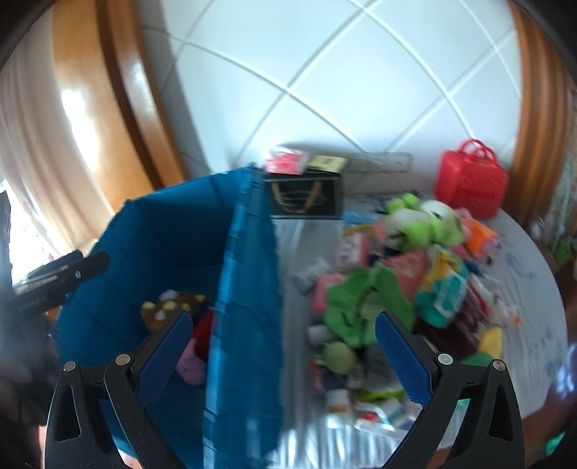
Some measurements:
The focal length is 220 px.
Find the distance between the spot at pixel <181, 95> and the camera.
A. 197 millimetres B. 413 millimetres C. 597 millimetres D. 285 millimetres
C
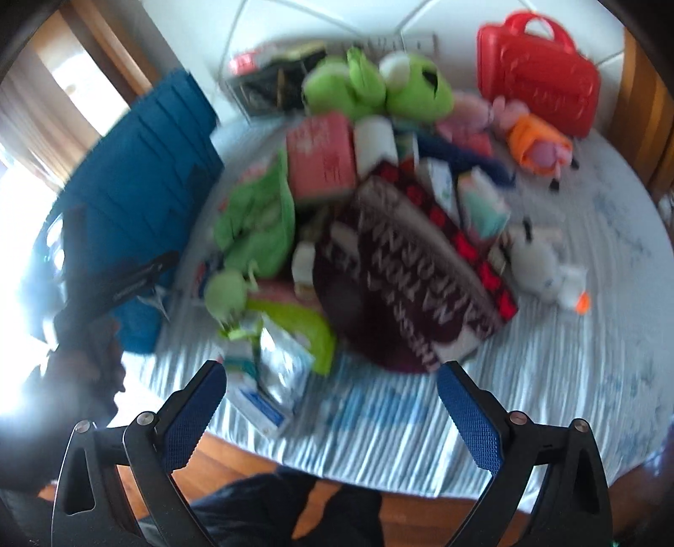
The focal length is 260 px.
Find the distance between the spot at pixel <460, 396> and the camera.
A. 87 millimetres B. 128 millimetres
A
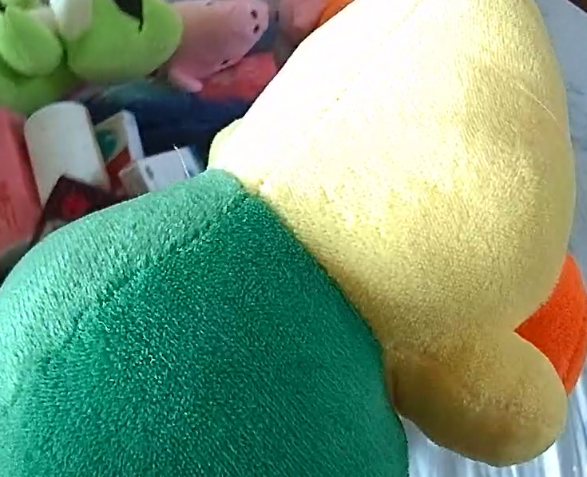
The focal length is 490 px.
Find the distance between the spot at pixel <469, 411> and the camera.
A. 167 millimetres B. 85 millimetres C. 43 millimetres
B
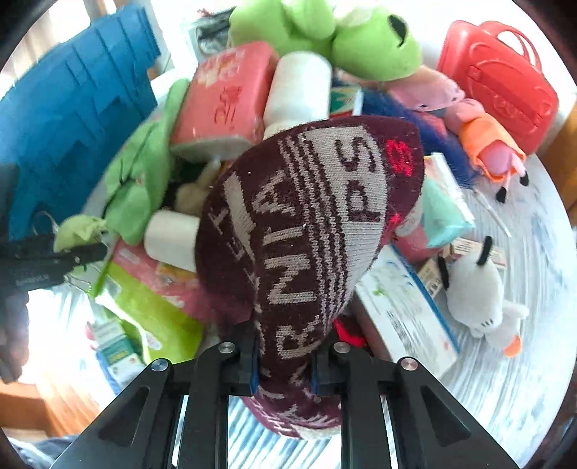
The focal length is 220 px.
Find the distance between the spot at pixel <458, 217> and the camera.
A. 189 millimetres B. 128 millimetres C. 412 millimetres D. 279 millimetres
B
